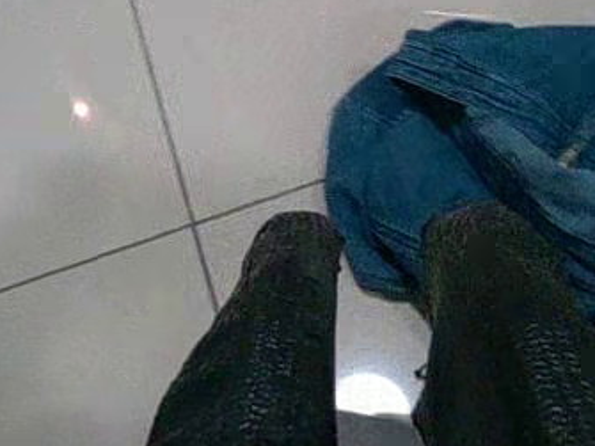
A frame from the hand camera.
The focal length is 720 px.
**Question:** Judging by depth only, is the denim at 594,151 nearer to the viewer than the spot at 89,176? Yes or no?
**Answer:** yes

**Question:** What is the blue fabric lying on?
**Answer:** The blue fabric is lying on the pale tiled floor.

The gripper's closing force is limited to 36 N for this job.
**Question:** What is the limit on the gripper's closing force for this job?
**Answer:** The closing force is limited to 36 N.

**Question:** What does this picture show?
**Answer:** It shows a dark two-fingered gripper above a crumpled blue denim garment on a glossy tiled floor.

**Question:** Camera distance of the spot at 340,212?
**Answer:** Estimated at 25 inches.

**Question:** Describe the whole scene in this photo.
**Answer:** Two dark, textured gripper fingers reach in from the bottom over a pale, shiny tiled floor. A crumpled piece of blue denim lies on the right, partly behind the right finger. Dark grout lines cross on the left, and bright light reflections show on the tiles.

